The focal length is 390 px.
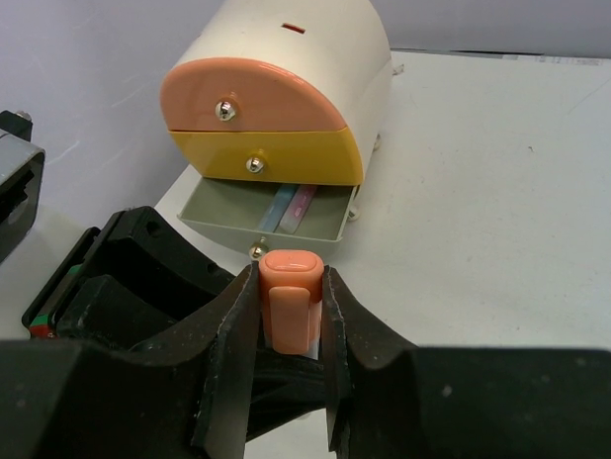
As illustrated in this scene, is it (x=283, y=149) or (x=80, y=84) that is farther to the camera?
(x=80, y=84)

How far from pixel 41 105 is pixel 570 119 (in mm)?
694

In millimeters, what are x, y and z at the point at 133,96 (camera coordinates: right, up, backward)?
(-270, 209, -609)

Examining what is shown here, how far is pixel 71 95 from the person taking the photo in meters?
0.538

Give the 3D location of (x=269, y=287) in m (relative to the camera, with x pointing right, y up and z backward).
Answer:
(-0.013, -0.020, -0.137)

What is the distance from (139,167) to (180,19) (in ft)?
0.828

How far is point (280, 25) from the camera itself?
0.357m

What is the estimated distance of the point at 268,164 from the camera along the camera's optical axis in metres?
0.434

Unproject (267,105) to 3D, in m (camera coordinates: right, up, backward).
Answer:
(-0.035, 0.115, -0.360)

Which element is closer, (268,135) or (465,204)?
(268,135)

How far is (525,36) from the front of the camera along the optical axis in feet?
1.918

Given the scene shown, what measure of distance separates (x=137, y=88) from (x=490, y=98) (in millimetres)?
536

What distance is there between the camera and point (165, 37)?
0.624 meters

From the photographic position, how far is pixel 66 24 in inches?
20.01

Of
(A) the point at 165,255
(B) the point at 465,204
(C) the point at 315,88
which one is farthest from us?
(B) the point at 465,204

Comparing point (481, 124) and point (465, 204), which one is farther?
point (481, 124)

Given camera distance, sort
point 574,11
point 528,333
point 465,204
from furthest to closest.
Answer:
point 574,11 → point 465,204 → point 528,333

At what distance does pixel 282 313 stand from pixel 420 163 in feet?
1.439

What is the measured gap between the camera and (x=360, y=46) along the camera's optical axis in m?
0.396

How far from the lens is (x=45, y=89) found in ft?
1.675

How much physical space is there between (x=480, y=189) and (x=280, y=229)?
0.841ft

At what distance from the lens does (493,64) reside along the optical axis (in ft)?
1.934

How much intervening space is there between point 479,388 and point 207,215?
1.605 feet
